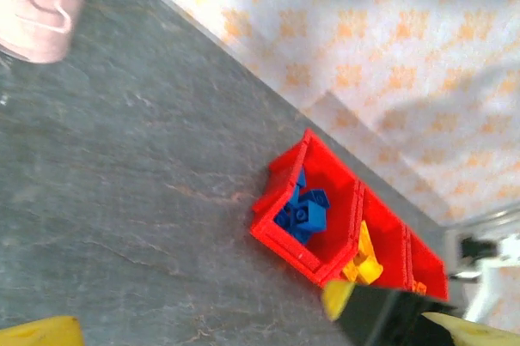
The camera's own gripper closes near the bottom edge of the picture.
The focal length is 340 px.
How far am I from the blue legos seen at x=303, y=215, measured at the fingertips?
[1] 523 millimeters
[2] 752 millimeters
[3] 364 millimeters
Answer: [3] 364 millimeters
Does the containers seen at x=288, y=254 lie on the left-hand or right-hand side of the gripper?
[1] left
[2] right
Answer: [2] right
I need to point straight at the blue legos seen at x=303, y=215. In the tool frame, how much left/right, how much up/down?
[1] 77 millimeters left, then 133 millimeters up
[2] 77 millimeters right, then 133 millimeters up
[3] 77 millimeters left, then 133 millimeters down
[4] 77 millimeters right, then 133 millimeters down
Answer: [4] 77 millimeters right, then 133 millimeters down
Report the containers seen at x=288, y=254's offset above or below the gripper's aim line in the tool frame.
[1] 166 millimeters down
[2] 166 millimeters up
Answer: [1] 166 millimeters down
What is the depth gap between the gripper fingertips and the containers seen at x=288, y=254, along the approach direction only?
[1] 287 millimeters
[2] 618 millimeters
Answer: [1] 287 millimeters
